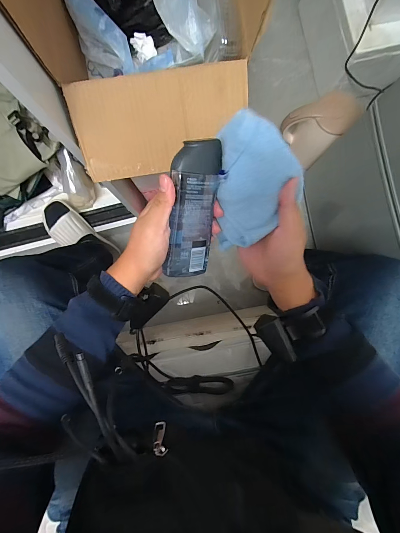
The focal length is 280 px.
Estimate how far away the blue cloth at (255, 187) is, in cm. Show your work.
Edges: (247, 109), (247, 247)
Actual size ≈ 16.4 cm
Size in the image = 247 - 109 = 138 px
Depth = focal length · actual size / size in the image = 280 · 16.4 / 138 = 33.3 cm
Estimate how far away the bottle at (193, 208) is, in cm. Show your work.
Edges: (198, 140), (188, 276)
Actual size ≈ 17.6 cm
Size in the image = √((198 - 188)² + (276 - 140)²) = 136 px
Depth = focal length · actual size / size in the image = 280 · 17.6 / 136 = 36.2 cm
